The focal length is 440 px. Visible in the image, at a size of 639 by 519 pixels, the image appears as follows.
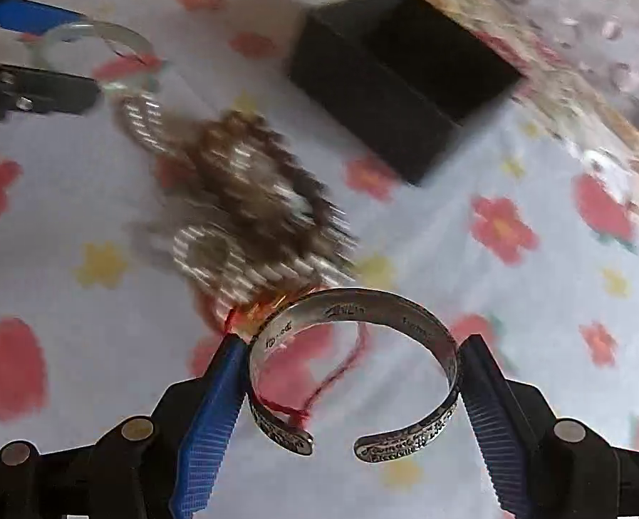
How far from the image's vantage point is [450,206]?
273mm

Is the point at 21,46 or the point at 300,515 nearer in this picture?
the point at 300,515

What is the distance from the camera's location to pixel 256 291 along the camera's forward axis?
201 mm

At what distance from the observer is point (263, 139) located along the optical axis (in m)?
0.229

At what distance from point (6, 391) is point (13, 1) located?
0.194 m

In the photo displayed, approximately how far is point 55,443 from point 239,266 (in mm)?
118

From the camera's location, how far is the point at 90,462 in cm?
6.8

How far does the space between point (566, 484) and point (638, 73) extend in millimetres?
2131

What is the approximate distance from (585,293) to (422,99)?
181 mm

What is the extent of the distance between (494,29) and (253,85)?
1094 mm

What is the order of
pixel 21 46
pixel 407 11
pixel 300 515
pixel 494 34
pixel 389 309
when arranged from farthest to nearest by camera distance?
pixel 494 34, pixel 407 11, pixel 21 46, pixel 300 515, pixel 389 309

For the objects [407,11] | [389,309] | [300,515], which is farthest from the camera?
[407,11]

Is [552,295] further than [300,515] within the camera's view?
Yes

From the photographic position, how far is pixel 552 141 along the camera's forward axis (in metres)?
0.353

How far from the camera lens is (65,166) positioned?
0.211 metres

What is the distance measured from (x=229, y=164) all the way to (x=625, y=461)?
211 mm

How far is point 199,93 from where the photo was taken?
263 mm

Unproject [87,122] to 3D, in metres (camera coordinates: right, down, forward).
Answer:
(-0.141, -0.079, 0.229)

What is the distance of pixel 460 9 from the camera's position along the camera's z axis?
104.3 cm

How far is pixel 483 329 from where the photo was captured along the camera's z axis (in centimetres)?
23.3

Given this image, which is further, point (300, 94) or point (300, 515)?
point (300, 94)

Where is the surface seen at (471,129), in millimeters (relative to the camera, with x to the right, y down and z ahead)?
(96, -82, 258)

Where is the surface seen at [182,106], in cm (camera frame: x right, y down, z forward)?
(-8.7, -9.4, 25.4)
